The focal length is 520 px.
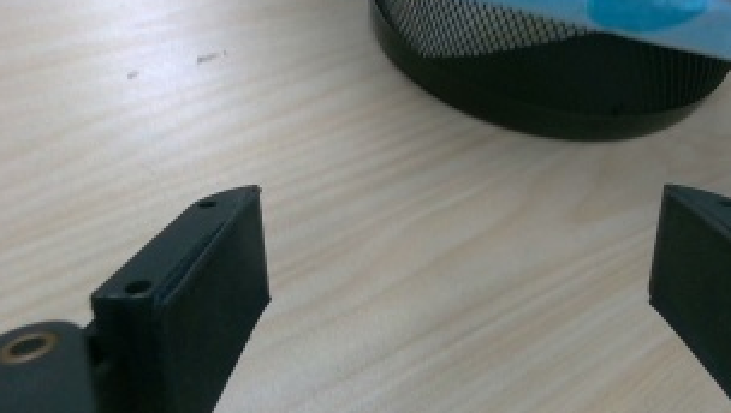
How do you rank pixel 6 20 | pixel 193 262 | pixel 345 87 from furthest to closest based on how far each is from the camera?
1. pixel 6 20
2. pixel 345 87
3. pixel 193 262

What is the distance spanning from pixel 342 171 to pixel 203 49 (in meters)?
0.099

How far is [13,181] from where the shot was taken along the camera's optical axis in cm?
20.1

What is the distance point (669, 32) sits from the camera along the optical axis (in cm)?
13.8

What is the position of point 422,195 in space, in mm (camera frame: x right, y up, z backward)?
(22, 4, -201)

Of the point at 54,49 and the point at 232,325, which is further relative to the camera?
the point at 54,49

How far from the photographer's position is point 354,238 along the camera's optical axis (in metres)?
0.189

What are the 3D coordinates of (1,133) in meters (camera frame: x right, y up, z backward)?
(-0.139, 0.029, -0.215)

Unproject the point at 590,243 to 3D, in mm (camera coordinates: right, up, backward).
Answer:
(85, -14, -190)

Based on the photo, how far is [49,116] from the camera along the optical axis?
22.0 cm

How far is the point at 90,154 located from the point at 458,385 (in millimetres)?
160

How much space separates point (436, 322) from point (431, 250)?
2.7cm

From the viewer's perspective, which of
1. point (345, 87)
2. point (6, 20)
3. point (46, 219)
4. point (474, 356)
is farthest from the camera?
point (6, 20)

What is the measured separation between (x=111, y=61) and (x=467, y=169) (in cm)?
16.5

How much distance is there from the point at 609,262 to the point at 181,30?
0.720ft

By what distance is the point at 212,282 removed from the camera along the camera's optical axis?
8.1 cm

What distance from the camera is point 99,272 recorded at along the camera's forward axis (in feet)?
0.590

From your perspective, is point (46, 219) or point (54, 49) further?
point (54, 49)

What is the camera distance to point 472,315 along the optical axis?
0.566 feet

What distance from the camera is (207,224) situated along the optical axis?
86 millimetres

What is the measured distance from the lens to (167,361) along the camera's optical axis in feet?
0.230

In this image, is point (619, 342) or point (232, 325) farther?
point (619, 342)

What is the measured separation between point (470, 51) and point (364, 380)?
135 mm
